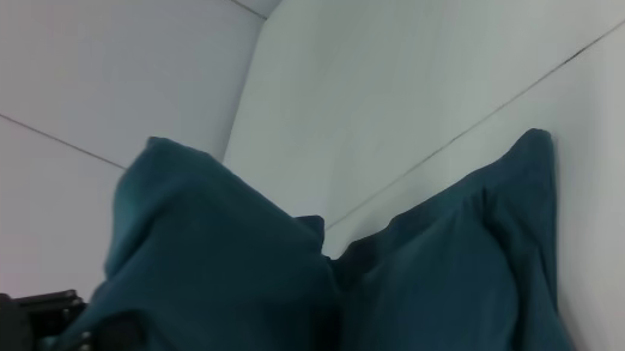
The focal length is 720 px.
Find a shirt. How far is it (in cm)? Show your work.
Position in the image: (429, 307)
Edges: (104, 277), (556, 277)
Size in the image = 556 − 104 = 452 px
Actual size ≈ 25.9 cm
Distance from the camera = focal length × actual size ÷ size in the image = 720 × 25.9 ÷ 452 = 41.3 cm
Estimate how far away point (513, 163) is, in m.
0.449
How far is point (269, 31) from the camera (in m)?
1.268
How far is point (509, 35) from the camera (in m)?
0.526
